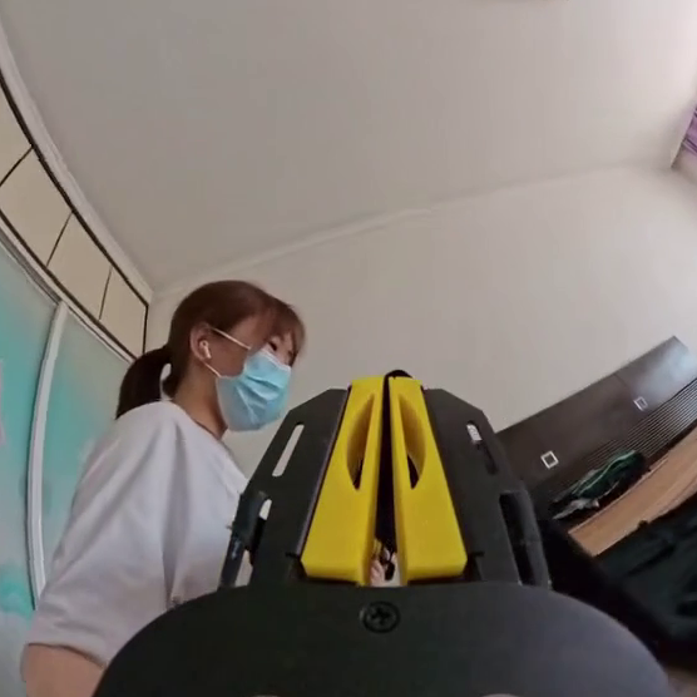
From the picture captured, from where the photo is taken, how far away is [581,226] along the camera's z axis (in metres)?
3.223

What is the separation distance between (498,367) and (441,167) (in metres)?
2.092

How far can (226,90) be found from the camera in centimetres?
228.8

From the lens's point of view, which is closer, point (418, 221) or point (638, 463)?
point (638, 463)

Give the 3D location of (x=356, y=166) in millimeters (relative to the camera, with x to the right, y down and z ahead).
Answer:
(50, -1726, 3100)

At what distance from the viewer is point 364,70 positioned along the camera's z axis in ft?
7.578

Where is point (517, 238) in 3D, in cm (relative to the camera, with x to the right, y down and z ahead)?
(173.1, -113.5, 327.9)

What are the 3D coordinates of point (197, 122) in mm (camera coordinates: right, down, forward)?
(-1304, -1846, 2460)

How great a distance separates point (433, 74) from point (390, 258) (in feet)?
5.820

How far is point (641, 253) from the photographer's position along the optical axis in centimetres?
291.2

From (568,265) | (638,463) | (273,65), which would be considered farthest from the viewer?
(568,265)

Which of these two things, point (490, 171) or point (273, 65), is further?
point (490, 171)

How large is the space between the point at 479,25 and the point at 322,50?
1.290 m

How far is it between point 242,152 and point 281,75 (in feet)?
2.503

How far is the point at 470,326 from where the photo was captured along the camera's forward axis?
9.603 ft

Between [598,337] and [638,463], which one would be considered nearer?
[638,463]

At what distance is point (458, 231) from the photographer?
345.2 cm

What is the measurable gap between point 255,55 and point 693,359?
179.47 inches

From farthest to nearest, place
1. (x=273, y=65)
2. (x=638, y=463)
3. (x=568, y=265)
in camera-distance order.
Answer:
(x=568, y=265), (x=273, y=65), (x=638, y=463)

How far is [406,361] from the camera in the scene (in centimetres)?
285.6

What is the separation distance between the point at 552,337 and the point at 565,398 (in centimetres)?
56.1

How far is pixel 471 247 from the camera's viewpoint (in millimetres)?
3318

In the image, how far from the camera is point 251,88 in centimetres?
231.2
